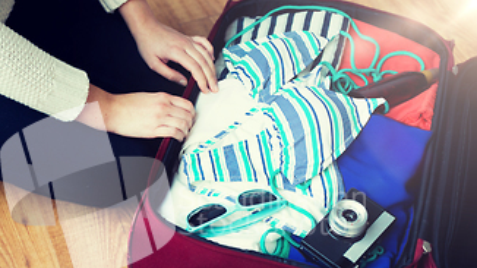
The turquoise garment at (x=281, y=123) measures 29 cm across.
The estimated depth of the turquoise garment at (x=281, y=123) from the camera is 92 cm.
